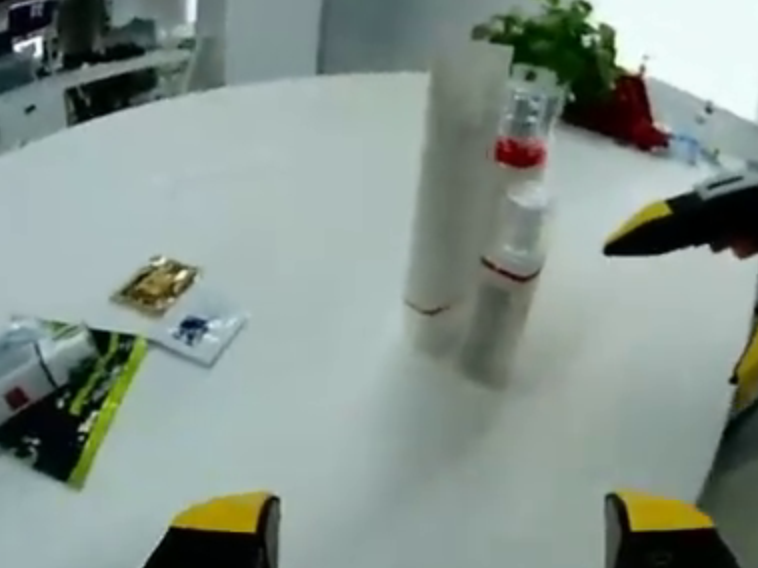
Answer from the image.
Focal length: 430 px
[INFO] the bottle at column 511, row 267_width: 30 mm
